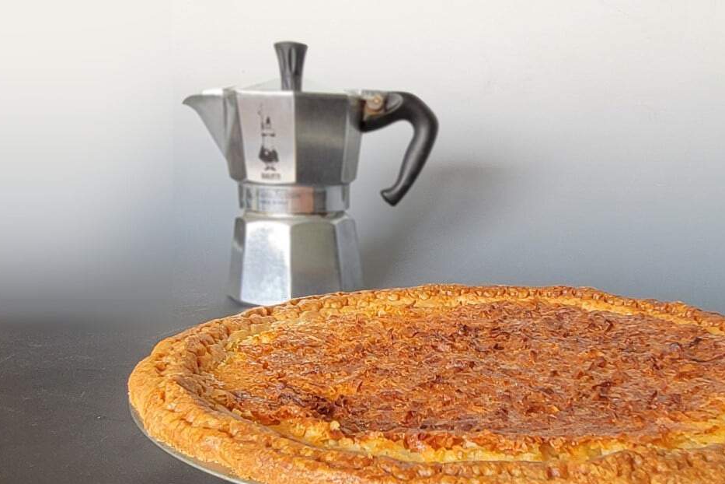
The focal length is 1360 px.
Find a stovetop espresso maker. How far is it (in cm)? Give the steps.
Location: (303, 177)
Edge pixels: (271, 303), (305, 46)
Apparent size = √((305 − 271)² + (303 − 46)²) = 259 px
Actual size ≈ 14.7 cm
Distance from the camera = focal length × actual size / apparent size = 1360 × 14.7 / 259 = 77.2 cm
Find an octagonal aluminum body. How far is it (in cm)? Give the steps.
Location: (284, 134)
Edge pixels: (185, 102), (357, 148)
Apparent size = √((357 − 185)² + (148 − 102)²) = 178 px
Actual size ≈ 10.0 cm
Distance from the camera = focal length × actual size / apparent size = 1360 × 10.0 / 178 = 76.4 cm
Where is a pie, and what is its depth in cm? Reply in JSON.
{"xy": [497, 400], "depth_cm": 49.6}
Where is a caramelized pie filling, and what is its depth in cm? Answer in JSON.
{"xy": [502, 383], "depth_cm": 51.4}
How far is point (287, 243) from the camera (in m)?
0.764
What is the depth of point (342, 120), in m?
0.763
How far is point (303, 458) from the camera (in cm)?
43.5
